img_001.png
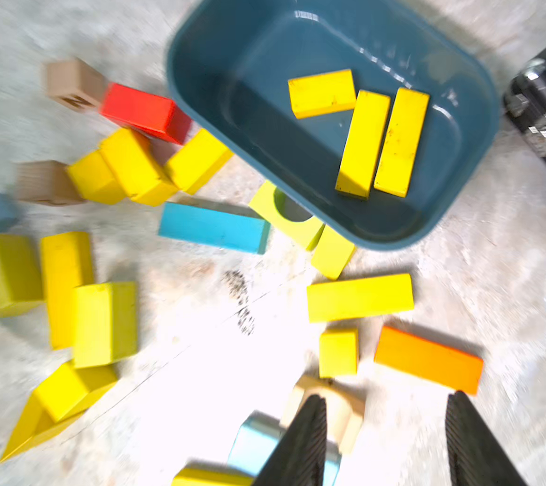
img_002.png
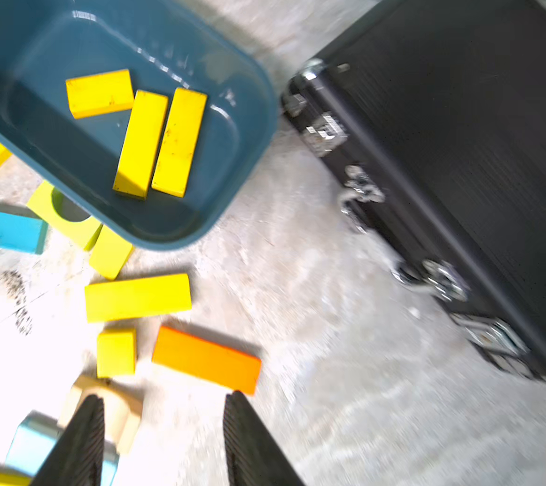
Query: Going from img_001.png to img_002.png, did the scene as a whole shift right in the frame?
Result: no
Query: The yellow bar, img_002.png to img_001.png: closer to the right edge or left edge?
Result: right edge
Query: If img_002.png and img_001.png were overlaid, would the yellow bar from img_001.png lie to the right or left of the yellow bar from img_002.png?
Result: right
